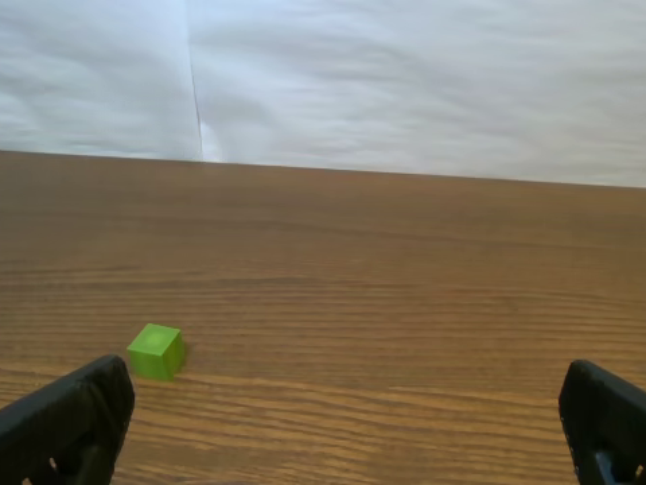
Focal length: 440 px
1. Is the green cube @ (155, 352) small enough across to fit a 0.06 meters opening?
yes
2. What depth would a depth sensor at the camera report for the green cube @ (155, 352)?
approx. 0.296 meters
